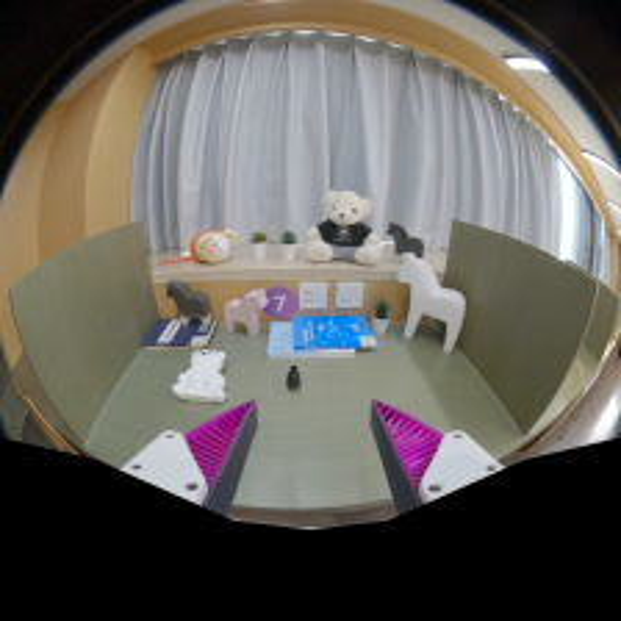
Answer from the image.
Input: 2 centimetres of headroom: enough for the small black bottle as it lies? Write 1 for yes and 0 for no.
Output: 0
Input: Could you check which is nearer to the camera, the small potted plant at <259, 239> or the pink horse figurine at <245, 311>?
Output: The pink horse figurine
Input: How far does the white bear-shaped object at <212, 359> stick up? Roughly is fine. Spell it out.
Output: Six centimetres
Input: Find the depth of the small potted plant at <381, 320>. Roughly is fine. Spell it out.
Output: Seventy-five centimetres
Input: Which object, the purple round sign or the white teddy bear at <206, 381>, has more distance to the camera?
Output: The purple round sign
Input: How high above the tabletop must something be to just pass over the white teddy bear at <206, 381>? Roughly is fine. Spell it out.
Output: Six centimetres
